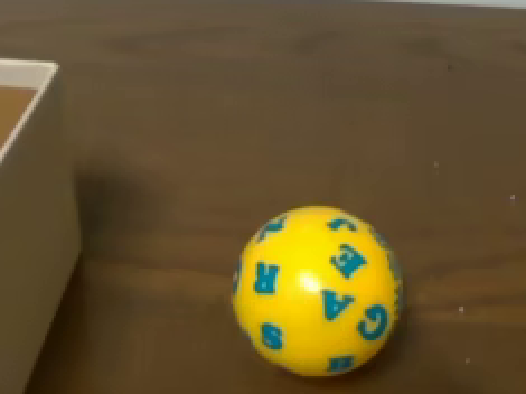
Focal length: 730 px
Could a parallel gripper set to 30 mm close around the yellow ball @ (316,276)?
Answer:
no
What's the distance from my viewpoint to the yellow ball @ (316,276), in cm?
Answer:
It's roughly 25.8 cm from the lens.
